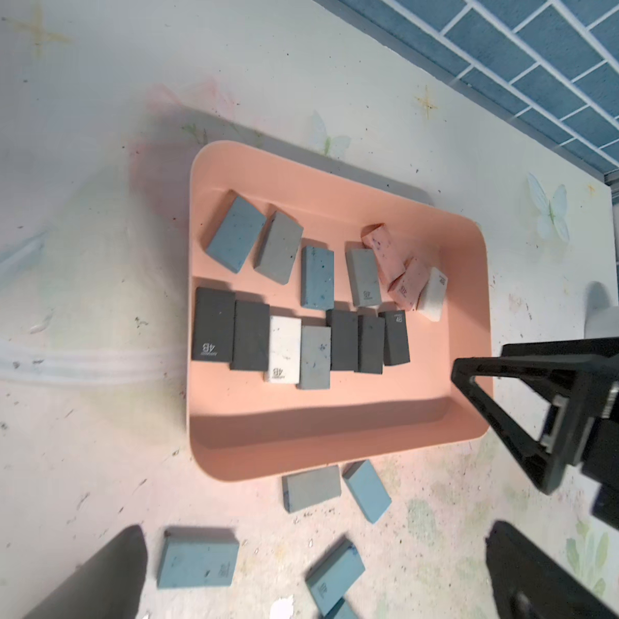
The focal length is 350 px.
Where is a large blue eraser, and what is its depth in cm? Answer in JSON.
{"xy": [339, 570], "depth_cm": 26.2}
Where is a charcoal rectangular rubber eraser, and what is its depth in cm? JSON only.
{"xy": [215, 302], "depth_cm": 22.4}
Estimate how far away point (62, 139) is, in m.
0.198
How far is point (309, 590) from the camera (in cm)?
25.7
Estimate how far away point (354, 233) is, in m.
0.296
